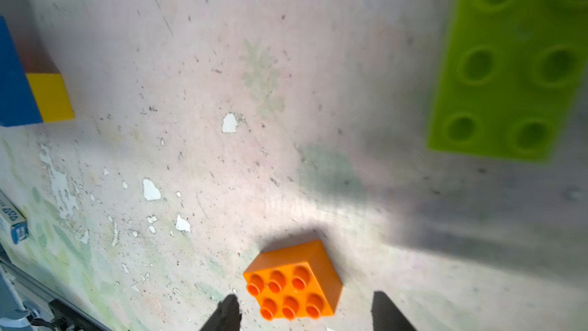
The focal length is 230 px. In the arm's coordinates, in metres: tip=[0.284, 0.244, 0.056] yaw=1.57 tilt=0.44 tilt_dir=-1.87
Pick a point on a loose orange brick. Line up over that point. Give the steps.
Loose orange brick: pixel (293, 280)
Where the gripper would land: (322, 260)
Error right in the image ≈ -0.013 m
Error up in the image ≈ -0.009 m
Image right, in the arm's axes = (cos(yaw), sin(yaw)) = (cos(1.57), sin(1.57)) = (0.001, 1.000)
Image up, in the arm's axes = (-sin(yaw), cos(yaw)) = (-1.000, 0.001)
Move = error right * image right + error up * image up = -0.013 * (0.001, 1.000) + (-0.009) * (-1.000, 0.001) = (0.009, -0.013) m
Target = tip + move = (0.284, 0.244) + (0.009, -0.013) = (0.293, 0.231) m
Distance to move = sqrt(0.009^2 + (-0.013)^2) = 0.016 m
Lined up before moving (within 0.02 m)? 0.016 < 0.02, so yes
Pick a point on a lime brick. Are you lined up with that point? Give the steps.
Lime brick: pixel (519, 62)
Where the gripper would land: (322, 260)
Error right in the image ≈ 0.055 m
Error up in the image ≈ 0.085 m
Image right, in the arm's axes = (cos(yaw), sin(yaw)) = (cos(1.57), sin(1.57)) = (0.001, 1.000)
Image up, in the arm's axes = (-sin(yaw), cos(yaw)) = (-1.000, 0.001)
Move = error right * image right + error up * image up = 0.055 * (0.001, 1.000) + 0.085 * (-1.000, 0.001) = (-0.085, 0.055) m
Target = tip + move = (0.284, 0.244) + (-0.085, 0.055) = (0.199, 0.299) m
Distance to move = sqrt((-0.085)^2 + 0.055^2) = 0.101 m
Lined up (within 0.02 m)? 0.101 >= 0.02, so no
